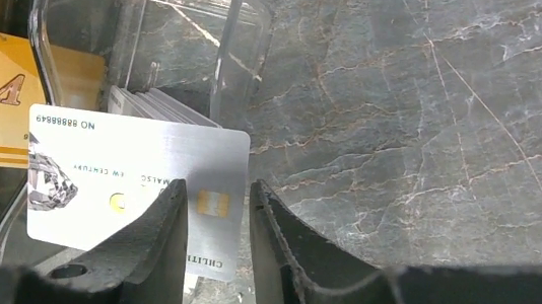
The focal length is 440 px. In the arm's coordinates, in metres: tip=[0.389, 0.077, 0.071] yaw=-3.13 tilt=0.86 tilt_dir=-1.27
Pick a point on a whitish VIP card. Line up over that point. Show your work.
Whitish VIP card: at (107, 157)
Spot straight below the gripper: (222, 185)
Error right in the image: about -0.043 m
Error up in the image: about 0.009 m
Image right, in the arm's axes = (cos(yaw), sin(yaw)) = (cos(-3.13), sin(-3.13)) = (-1.000, -0.012)
Image up, in the arm's axes = (-sin(yaw), cos(yaw)) = (0.012, -1.000)
Move = error right * image right + error up * image up = -0.043 * (-1.000, -0.012) + 0.009 * (0.012, -1.000) = (0.043, -0.008) m
New position = tip + move = (0.389, 0.077) + (0.043, -0.008) = (0.432, 0.069) m
Distance to move = sqrt(0.043^2 + (-0.008)^2) = 0.044 m
Lined up to begin with (within 0.02 m)? 0.044 >= 0.02, so no
